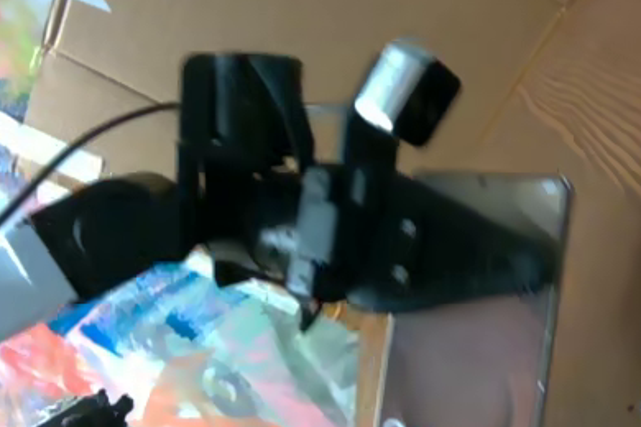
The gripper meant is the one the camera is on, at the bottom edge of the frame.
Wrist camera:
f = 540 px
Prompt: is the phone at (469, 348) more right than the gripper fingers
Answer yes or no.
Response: yes

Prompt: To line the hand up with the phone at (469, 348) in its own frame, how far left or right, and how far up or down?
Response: 45 mm right / 77 mm down

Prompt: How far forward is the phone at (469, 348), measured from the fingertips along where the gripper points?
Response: roughly 124 mm

